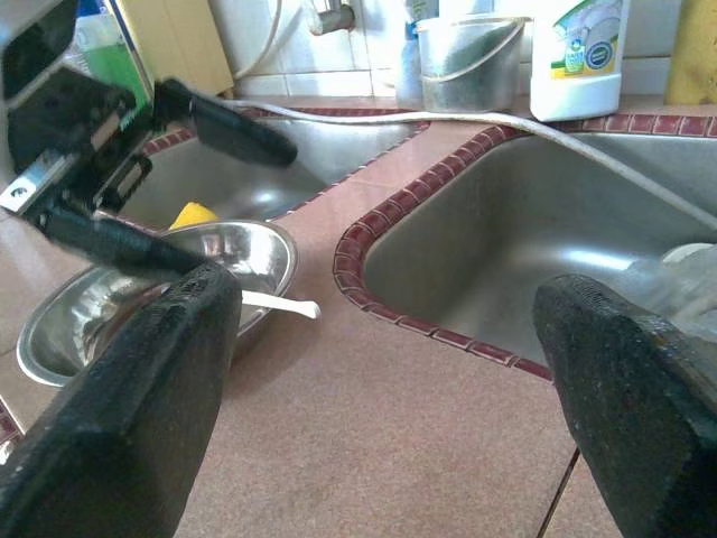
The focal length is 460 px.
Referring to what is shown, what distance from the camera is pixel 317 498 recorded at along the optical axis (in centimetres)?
16.3

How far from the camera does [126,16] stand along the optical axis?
0.67 meters

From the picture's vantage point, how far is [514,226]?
49.1 centimetres

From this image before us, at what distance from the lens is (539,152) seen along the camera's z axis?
44.9 centimetres

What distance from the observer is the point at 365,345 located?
0.737 ft

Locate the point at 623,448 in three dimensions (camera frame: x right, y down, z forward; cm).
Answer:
(4.1, 2.9, 6.9)

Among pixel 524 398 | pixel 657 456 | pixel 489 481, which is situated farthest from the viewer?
pixel 524 398

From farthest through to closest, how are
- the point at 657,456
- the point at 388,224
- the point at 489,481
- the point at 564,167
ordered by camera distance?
the point at 564,167 → the point at 388,224 → the point at 489,481 → the point at 657,456

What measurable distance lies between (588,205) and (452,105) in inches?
6.85

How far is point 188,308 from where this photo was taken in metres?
0.08

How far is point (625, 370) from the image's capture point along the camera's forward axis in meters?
0.07

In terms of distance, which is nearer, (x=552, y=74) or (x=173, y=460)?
(x=173, y=460)

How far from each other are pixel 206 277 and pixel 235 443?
125 mm

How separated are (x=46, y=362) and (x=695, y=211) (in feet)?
1.61

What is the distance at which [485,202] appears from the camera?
451 mm

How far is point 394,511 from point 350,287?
139 mm

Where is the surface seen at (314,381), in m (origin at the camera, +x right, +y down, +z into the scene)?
(-0.020, 0.056, 0.211)

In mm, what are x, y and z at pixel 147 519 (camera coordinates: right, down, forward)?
(-29, 35, 61)

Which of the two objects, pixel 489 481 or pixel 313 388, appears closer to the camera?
pixel 489 481

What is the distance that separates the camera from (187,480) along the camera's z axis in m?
0.07

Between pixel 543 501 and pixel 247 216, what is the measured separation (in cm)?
69.2

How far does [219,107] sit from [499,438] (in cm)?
21.7

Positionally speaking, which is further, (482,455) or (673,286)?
(673,286)
